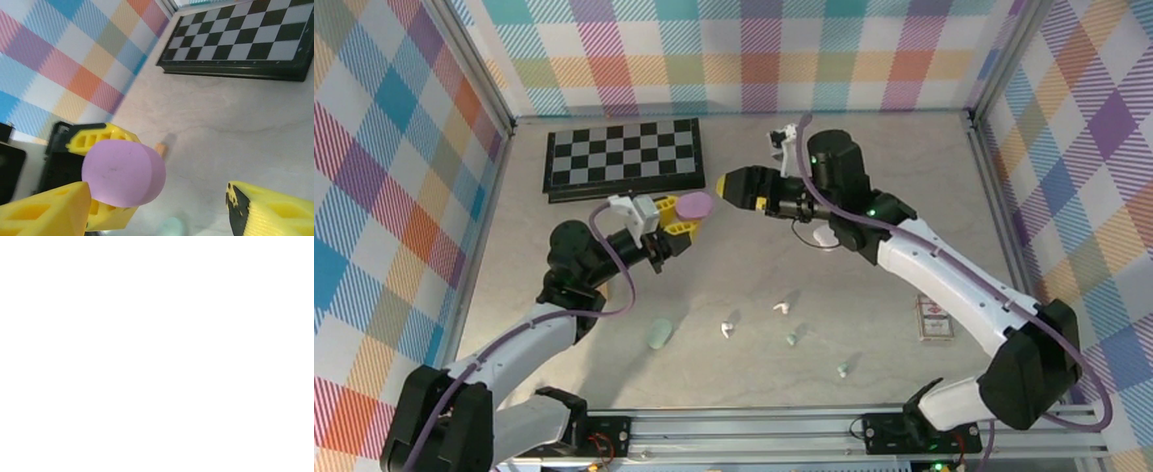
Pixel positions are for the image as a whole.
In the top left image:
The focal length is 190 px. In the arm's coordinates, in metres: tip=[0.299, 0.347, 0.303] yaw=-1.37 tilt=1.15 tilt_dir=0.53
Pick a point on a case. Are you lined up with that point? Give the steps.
Case: at (123, 172)
Spot straight below the gripper: (269, 227)
Error right in the image ~ -0.027 m
Error up in the image ~ 0.015 m
Image right, in the arm's axes = (cos(yaw), sin(yaw)) = (cos(-1.37), sin(-1.37)) = (0.199, -0.980)
Image up, in the arm's axes = (-sin(yaw), cos(yaw)) = (0.980, 0.199)
Move = error right * image right + error up * image up = -0.027 * (0.199, -0.980) + 0.015 * (0.980, 0.199) = (0.009, 0.029) m
Target = tip + move = (0.299, 0.347) + (0.009, 0.029) = (0.308, 0.376) m
Distance to move = sqrt(0.009**2 + 0.029**2) = 0.030 m
Lined up (within 0.02 m)? 0.030 >= 0.02, so no
